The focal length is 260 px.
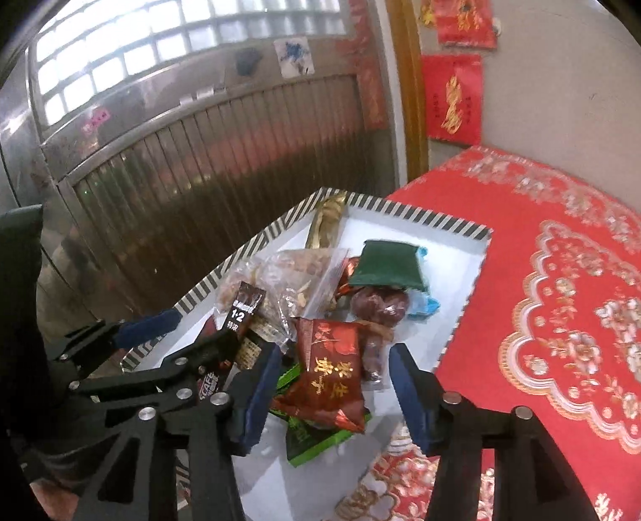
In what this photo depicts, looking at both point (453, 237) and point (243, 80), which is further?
point (243, 80)

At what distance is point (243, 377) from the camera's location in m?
0.087

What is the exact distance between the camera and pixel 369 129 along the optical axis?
1.919 ft

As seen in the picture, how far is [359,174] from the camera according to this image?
2.051 feet

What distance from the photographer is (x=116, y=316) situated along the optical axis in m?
0.338

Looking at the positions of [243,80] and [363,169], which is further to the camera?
[363,169]

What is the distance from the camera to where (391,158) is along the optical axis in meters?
0.687

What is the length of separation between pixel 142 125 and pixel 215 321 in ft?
1.038

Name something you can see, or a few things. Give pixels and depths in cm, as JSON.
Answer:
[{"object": "red-brown packet", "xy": [331, 371], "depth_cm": 12.7}, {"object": "dark green pouch", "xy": [387, 266], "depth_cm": 18.9}]

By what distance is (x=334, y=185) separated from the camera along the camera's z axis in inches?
23.04

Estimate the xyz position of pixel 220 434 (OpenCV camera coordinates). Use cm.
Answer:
(-3.0, 4.9, 5.8)

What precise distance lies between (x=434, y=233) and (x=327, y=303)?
0.509 feet

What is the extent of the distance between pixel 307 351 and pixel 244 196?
38.1cm

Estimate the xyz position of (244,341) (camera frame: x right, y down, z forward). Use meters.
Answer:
(-0.058, 0.060, 0.182)

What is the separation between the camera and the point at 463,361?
16.4cm

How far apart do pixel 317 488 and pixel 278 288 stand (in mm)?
142

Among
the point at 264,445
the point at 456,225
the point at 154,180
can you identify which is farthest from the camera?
the point at 154,180

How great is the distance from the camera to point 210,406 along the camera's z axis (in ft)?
0.223
